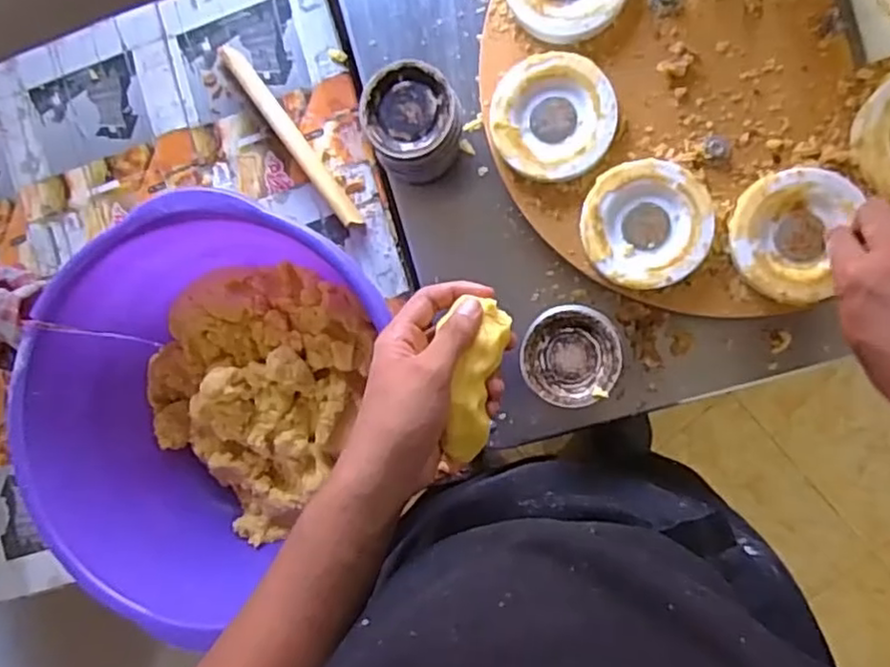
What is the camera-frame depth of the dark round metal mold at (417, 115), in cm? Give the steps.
Edges: (411, 60), (411, 185)
Actual span across the view ~ 10.6 cm
Apparent span = 185 - 60 = 125 px
Focal length ~ 680 px
Depth = focal length * actual span / apparent span = 680 * 10.6 / 125 = 57.7 cm
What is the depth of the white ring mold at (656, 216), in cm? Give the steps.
Edges: (579, 223), (716, 223)
Actual span across the view ~ 10.9 cm
Apparent span = 716 - 579 = 137 px
Depth = focal length * actual span / apparent span = 680 * 10.9 / 137 = 54.1 cm
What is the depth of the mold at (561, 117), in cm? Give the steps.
Edges: (487, 117), (619, 117)
Actual span across the view ~ 10.7 cm
Apparent span = 619 - 487 = 132 px
Depth = focal length * actual span / apparent span = 680 * 10.7 / 132 = 55.1 cm
